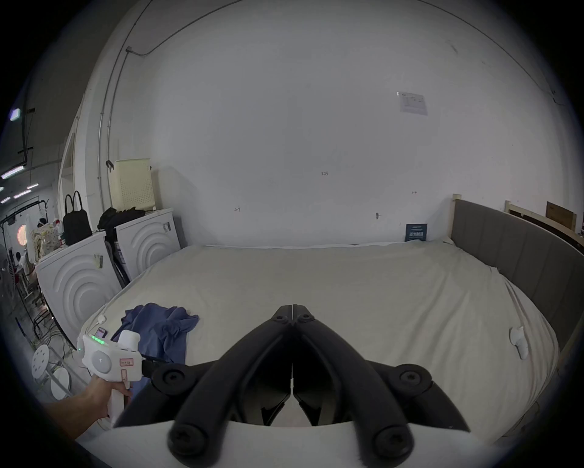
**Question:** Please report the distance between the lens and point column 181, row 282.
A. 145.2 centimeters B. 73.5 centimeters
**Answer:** B. 73.5 centimeters

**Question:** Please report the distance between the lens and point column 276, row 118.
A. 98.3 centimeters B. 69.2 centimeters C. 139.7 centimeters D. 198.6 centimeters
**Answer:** A. 98.3 centimeters

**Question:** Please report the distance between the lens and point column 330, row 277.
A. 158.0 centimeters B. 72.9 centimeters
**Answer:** B. 72.9 centimeters

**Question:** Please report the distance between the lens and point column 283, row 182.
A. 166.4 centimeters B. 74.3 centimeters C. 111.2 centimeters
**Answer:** C. 111.2 centimeters

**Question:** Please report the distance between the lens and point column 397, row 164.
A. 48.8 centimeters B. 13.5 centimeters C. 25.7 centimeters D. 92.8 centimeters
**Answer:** D. 92.8 centimeters

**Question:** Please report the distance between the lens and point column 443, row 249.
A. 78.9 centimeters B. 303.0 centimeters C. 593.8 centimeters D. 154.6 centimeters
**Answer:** A. 78.9 centimeters

